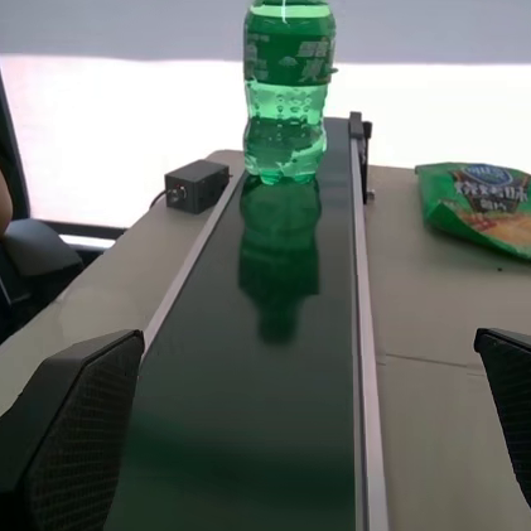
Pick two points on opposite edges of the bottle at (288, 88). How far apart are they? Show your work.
Physical span ≈ 5.8 cm
Edges: (246, 88), (327, 88)
Span in pixels = 327 − 246 = 81 px
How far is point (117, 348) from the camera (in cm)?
9.0
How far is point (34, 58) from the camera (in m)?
0.884
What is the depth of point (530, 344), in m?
0.085
